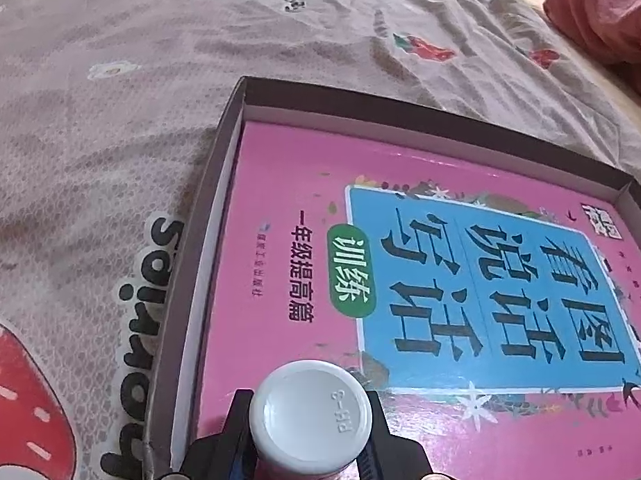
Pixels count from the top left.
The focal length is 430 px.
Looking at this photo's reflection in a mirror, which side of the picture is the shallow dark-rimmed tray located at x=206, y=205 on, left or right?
Right

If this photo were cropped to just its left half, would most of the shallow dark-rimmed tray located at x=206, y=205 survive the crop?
Yes

